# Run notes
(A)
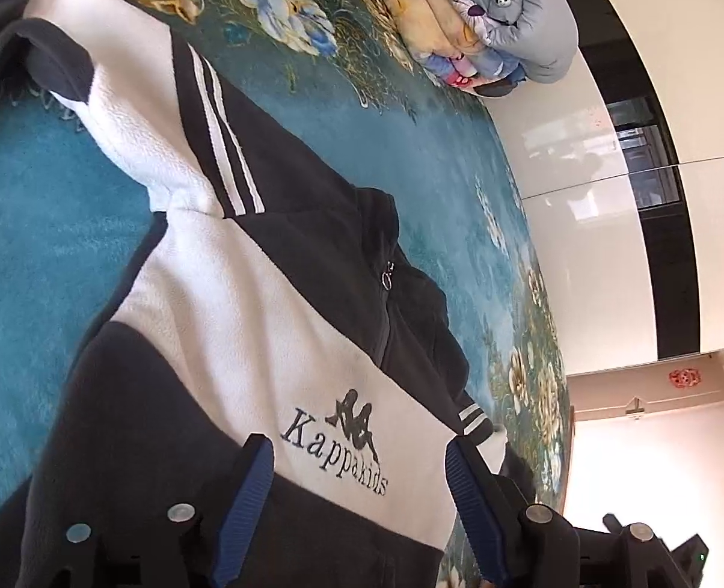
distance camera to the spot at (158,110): 190 millimeters
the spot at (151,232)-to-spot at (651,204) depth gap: 3077 millimeters
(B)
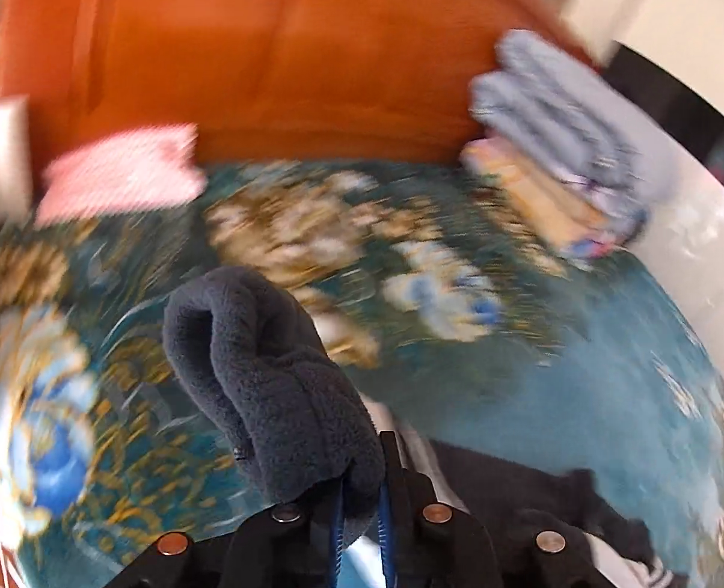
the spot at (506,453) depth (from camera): 362 millimeters
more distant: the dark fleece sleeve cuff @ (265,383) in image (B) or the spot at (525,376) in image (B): the spot at (525,376) in image (B)
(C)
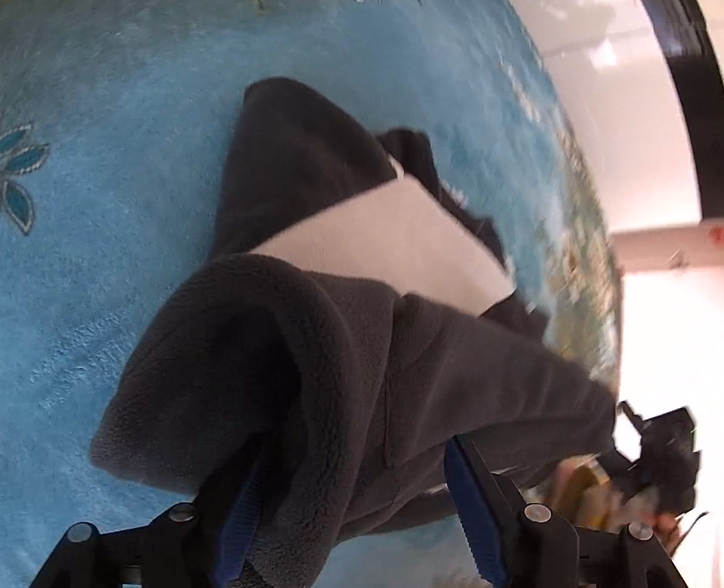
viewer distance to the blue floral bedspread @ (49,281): 117 millimeters
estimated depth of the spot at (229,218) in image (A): 226 millimeters
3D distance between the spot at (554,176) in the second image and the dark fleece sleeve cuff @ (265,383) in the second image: 826 millimeters
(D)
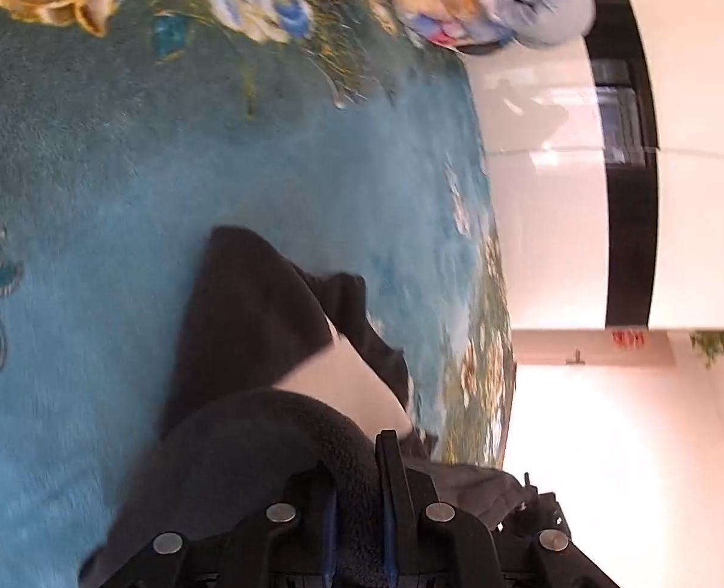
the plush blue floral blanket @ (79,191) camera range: 139 millimeters
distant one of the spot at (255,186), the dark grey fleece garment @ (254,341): the spot at (255,186)
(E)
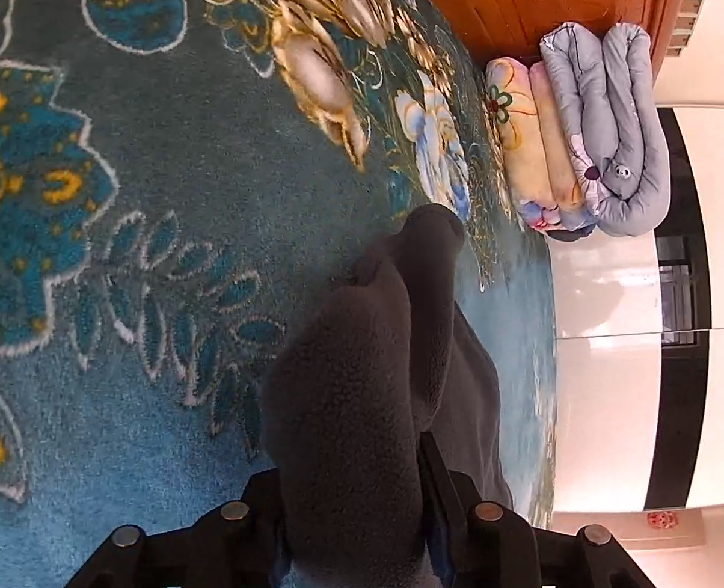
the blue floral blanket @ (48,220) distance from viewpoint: 76 millimeters
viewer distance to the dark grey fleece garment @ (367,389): 87 millimeters
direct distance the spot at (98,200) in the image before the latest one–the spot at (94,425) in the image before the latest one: 112 millimeters
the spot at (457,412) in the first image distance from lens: 419 millimeters
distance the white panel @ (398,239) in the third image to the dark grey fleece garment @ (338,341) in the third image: 127 millimeters
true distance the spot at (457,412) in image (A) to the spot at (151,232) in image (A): 375 millimeters
